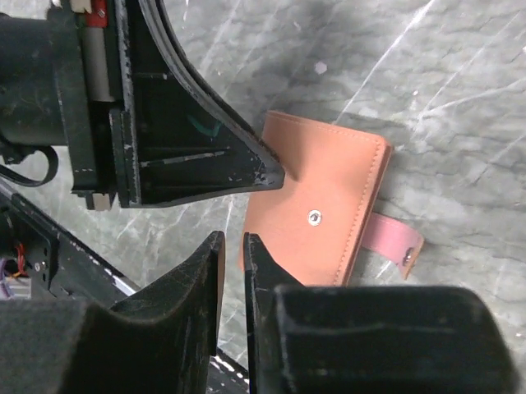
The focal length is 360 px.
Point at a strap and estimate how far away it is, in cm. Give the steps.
Position in the image: (393, 240)
Opposite edges: (383, 255), (402, 222)
Apparent span = √((402 − 383)² + (255 − 222)²) = 38 px
True span ≈ 2.2 cm
Depth = focal length × true span / apparent span = 360 × 2.2 / 38 = 20.8 cm
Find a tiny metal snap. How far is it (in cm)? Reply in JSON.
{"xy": [315, 215], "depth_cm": 20.3}
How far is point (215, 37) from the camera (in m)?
0.249
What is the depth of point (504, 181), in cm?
16.7
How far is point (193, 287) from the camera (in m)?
0.087
